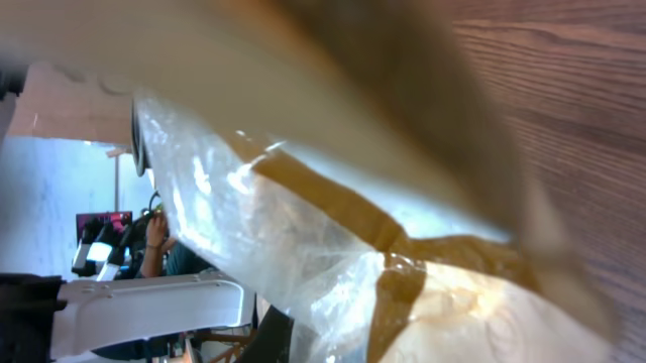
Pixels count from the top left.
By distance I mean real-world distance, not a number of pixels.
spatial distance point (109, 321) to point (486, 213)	14.8 inches
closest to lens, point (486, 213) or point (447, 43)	point (486, 213)
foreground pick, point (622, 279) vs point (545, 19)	point (622, 279)
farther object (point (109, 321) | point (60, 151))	point (60, 151)
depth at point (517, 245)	11.1 inches
